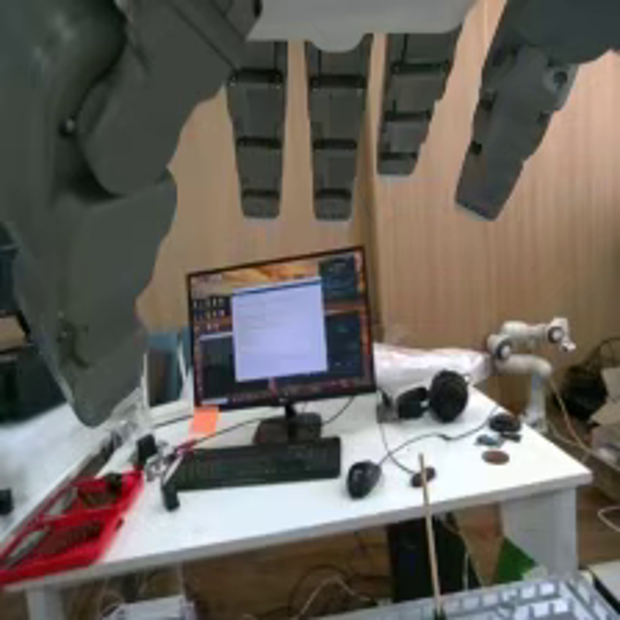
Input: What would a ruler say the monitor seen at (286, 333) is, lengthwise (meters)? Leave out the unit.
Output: 0.521
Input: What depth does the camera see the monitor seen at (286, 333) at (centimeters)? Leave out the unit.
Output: 110.4
